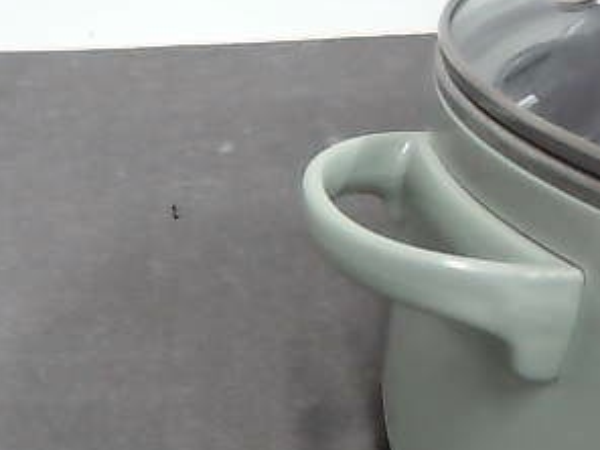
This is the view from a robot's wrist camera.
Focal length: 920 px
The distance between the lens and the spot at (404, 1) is 74 cm.
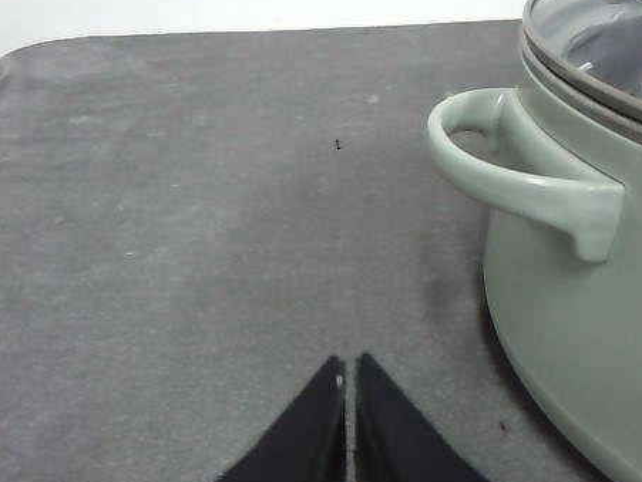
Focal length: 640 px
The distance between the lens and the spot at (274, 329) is 32 cm.
